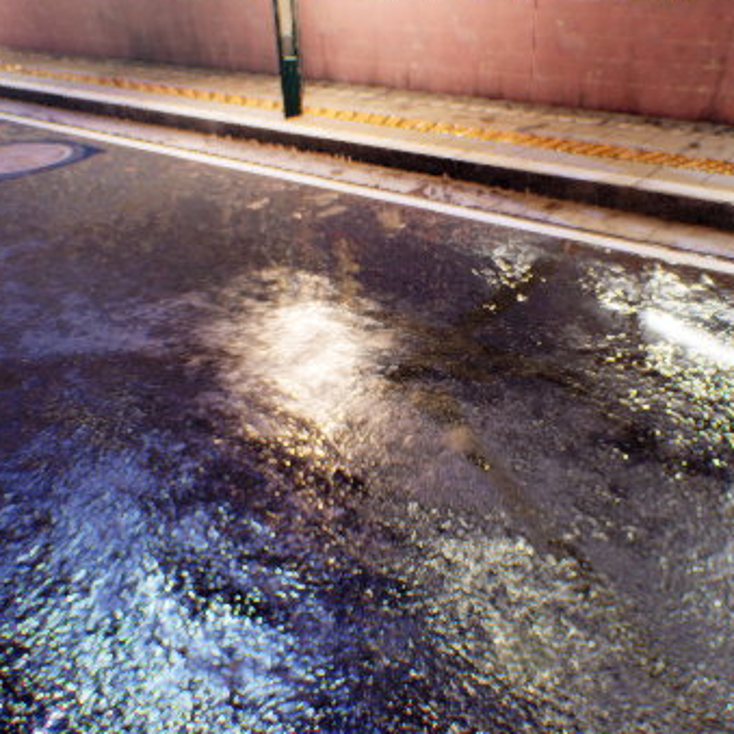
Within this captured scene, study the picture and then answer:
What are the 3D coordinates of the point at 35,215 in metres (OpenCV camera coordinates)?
(-2.31, -1.09, 5.00)

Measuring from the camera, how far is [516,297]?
139 inches

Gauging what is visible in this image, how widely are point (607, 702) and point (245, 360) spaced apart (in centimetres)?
201

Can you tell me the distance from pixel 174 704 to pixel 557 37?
6220mm

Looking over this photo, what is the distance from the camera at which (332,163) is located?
583 cm

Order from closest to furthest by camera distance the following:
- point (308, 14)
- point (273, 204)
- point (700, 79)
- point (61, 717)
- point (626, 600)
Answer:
point (61, 717) → point (626, 600) → point (273, 204) → point (700, 79) → point (308, 14)

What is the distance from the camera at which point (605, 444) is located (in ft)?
8.12

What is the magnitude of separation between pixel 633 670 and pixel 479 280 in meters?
2.34

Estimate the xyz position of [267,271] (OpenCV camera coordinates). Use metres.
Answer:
(-0.55, -0.56, 3.96)

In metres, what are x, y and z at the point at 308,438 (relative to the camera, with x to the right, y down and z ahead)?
(-0.21, 0.25, 2.62)

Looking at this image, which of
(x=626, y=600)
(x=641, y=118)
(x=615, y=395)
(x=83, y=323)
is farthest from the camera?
(x=641, y=118)

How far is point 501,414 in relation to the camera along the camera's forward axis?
8.76ft

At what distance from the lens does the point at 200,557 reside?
2160 millimetres

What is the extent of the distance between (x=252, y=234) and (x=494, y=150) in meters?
2.09

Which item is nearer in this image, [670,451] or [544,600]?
[544,600]

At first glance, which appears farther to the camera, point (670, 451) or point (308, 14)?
point (308, 14)

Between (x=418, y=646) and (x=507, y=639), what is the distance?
231mm

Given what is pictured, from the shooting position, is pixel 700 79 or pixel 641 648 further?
pixel 700 79

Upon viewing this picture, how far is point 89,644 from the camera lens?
1933mm

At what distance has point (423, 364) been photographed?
3.01 meters

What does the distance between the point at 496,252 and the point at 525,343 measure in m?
1.10

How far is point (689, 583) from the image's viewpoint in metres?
1.94

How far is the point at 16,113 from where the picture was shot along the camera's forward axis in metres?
8.24
